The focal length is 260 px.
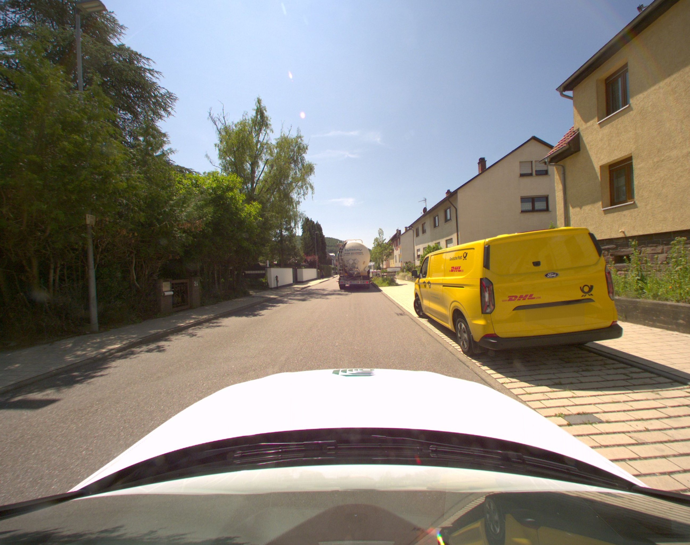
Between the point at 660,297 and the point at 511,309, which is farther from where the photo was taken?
the point at 660,297

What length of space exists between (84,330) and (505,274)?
30.4ft

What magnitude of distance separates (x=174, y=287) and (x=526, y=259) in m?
12.0

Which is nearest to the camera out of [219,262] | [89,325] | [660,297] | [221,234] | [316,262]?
[660,297]

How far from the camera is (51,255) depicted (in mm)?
5783

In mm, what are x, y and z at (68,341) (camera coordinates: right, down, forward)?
(-6305, 1558, 5782)

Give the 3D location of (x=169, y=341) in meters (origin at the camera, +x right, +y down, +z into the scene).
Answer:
(-4.12, 1.59, 5.90)

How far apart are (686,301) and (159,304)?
43.7ft

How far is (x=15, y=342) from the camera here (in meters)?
5.60

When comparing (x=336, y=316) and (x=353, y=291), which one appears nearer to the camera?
(x=336, y=316)

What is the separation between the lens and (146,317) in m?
8.25

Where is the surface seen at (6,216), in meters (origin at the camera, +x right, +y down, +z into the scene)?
(-6.72, -1.05, 5.06)

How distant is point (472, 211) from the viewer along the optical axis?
2057cm

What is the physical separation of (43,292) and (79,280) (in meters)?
1.12

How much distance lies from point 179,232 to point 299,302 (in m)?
5.75

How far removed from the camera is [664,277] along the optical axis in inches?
228

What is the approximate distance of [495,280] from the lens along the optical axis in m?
3.73

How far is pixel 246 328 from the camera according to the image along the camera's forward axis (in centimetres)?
715

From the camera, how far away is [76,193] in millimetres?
5398

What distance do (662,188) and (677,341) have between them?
531 centimetres

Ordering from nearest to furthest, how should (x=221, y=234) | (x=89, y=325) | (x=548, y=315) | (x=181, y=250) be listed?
(x=548, y=315) → (x=89, y=325) → (x=181, y=250) → (x=221, y=234)

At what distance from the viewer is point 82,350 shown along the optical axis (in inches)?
200
